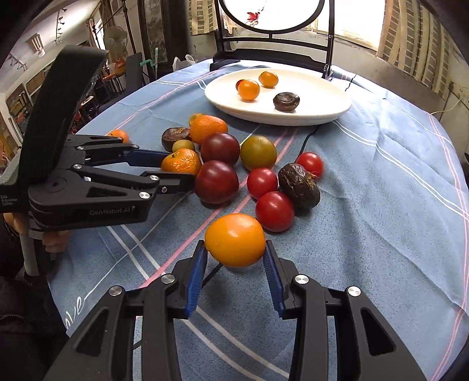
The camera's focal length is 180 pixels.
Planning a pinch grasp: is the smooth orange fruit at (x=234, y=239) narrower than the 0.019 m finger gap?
no
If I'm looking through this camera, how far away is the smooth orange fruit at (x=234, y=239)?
0.10 m
